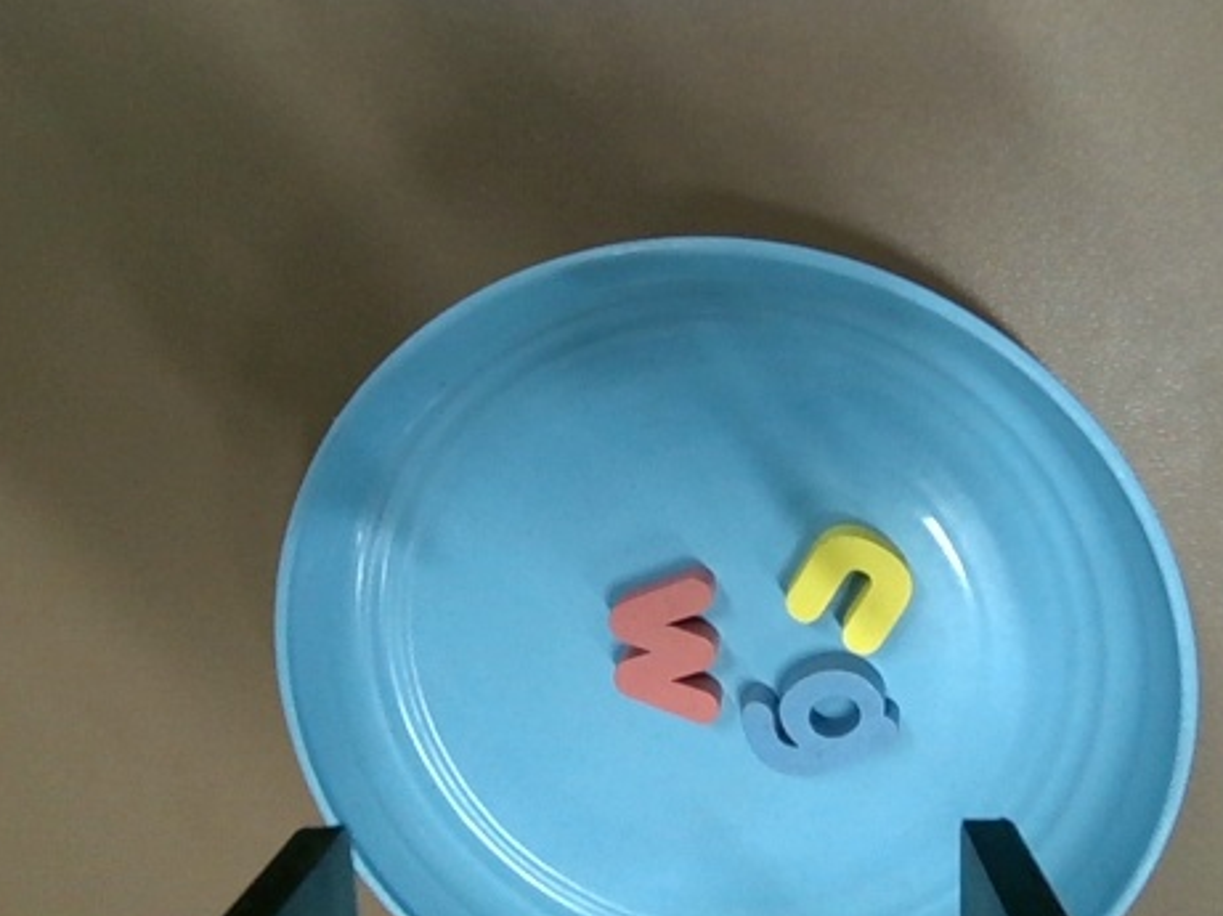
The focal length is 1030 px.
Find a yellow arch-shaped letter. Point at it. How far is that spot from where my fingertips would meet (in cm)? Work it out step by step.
Where the fingertips would meet: pixel (660, 835), depth ≈ 16.4 cm
Yellow arch-shaped letter: pixel (847, 550), depth ≈ 21.8 cm
Forward = object depth - fingertip depth = 21.8 - 16.4 = 5.4 cm
Right of the fingertips ≈ 3.6 cm
Down from the fingertips ≈ -4.1 cm
Distance = √(forward² + right² + down²) = √(5.4² + 3.6² + (-4.1)²) = 7.7 cm
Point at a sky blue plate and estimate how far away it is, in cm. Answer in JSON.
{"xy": [630, 415], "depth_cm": 22.1}
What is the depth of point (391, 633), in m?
0.240
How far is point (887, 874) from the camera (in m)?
0.243
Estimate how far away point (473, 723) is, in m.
0.247
